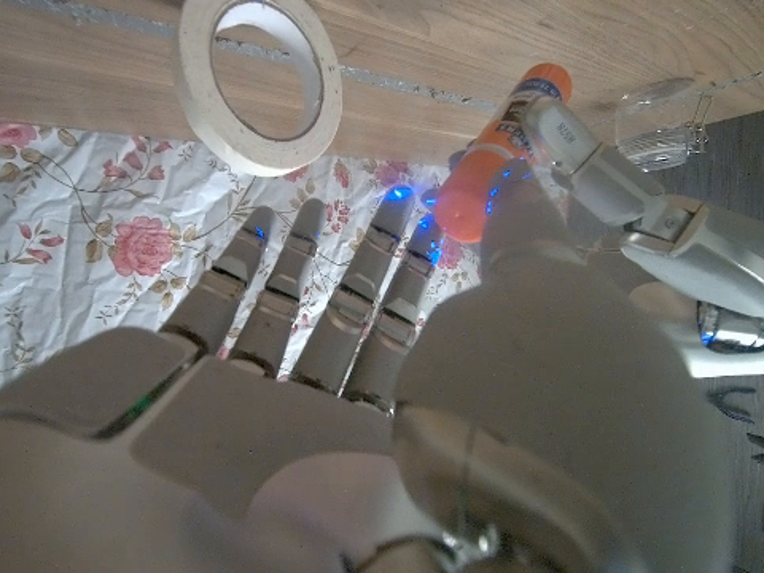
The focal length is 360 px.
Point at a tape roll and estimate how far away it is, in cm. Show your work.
Pixel: (263, 156)
Opposite edges: (177, 88), (341, 88)
Size in the image = 341 - 177 = 164 px
Physical size ≈ 11.2 cm
Depth = focal length · physical size / size in the image = 360 · 11.2 / 164 = 24.6 cm
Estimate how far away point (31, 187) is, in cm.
43.5
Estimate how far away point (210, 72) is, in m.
0.206
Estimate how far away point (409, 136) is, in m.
0.560
